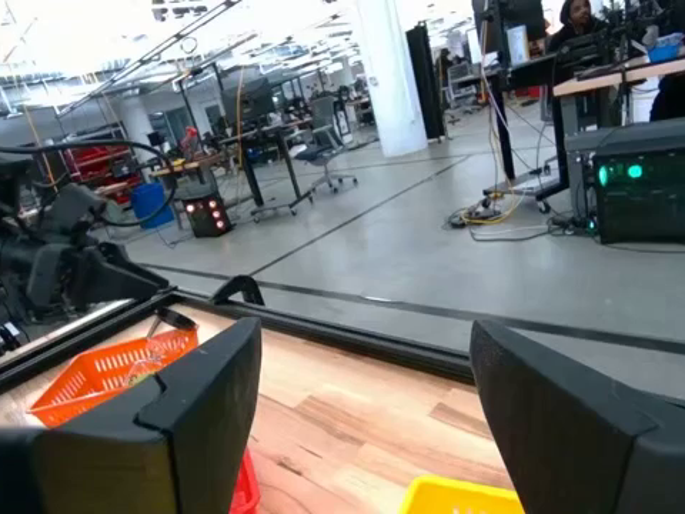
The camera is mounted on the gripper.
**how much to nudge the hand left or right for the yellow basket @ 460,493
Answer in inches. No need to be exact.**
Right 2 in

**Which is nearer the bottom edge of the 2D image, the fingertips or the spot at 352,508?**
The spot at 352,508

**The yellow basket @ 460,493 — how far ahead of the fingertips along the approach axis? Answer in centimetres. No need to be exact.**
8 cm

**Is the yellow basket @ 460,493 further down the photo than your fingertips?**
Yes

